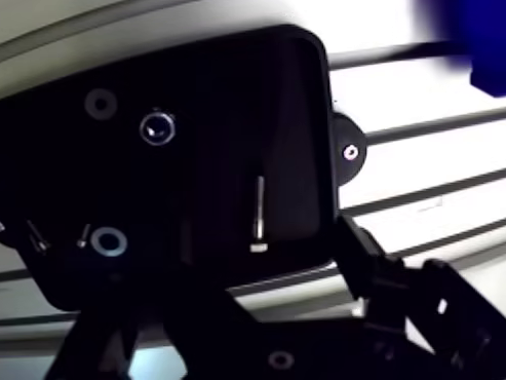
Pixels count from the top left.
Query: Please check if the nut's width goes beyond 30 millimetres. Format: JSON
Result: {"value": false}
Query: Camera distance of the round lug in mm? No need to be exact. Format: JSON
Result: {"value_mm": 211}
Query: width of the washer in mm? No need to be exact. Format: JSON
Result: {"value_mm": 24}
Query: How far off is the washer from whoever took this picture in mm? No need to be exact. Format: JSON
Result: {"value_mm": 242}
